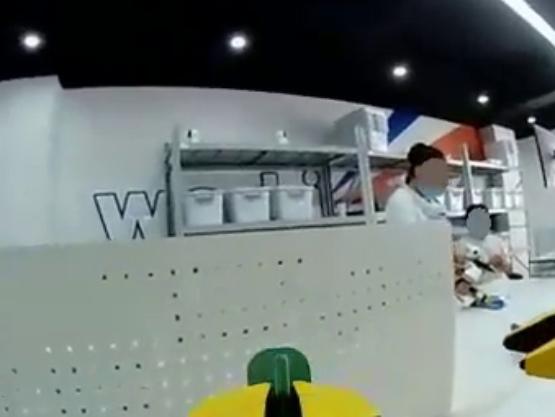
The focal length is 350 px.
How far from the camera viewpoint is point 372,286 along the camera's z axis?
46.1 centimetres

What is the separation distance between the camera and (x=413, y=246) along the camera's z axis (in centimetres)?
50.0

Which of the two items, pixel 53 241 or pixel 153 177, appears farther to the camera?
pixel 153 177

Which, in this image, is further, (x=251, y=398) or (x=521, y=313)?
(x=521, y=313)

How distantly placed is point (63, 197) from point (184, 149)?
3.787ft

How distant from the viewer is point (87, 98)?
8.474ft

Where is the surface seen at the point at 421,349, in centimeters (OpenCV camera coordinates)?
(23.1, 22.3, 48.7)

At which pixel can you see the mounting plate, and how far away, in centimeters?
(220, 354), 37.1 centimeters

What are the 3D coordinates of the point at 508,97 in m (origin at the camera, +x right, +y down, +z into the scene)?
(3.382, -1.669, 4.080)

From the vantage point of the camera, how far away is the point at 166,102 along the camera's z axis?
112.73 inches

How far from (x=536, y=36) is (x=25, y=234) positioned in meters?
5.141

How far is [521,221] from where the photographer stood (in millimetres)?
4002

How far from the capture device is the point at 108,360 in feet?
1.056

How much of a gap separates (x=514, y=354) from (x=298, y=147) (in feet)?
7.160

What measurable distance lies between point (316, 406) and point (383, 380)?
0.449 meters

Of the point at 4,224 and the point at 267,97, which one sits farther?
the point at 267,97

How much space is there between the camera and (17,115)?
2.085 meters

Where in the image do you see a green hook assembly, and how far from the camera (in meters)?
(277, 370), 0.115 meters

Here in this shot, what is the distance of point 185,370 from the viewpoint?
35.3 centimetres
